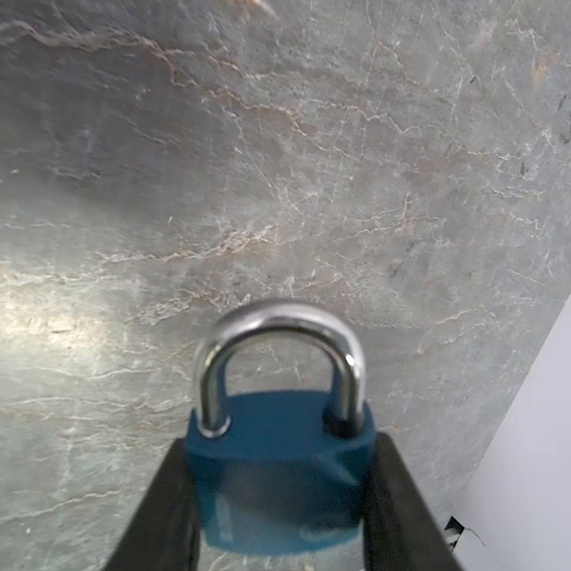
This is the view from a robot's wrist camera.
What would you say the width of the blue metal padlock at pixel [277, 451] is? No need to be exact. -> About 4 centimetres
